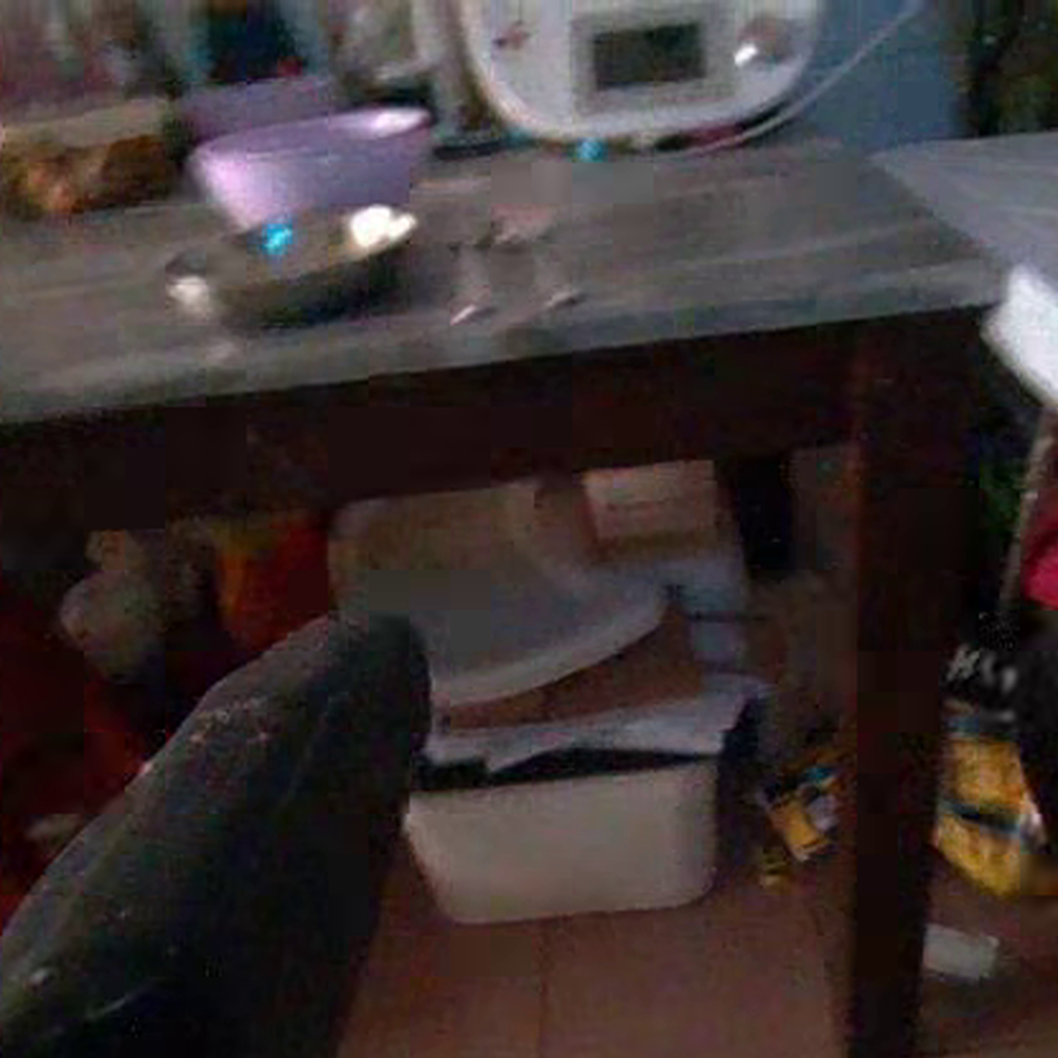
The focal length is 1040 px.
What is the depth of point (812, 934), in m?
1.01
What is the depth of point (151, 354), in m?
0.50
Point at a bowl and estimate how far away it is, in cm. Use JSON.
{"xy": [214, 113], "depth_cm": 87.8}
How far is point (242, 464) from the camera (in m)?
0.49
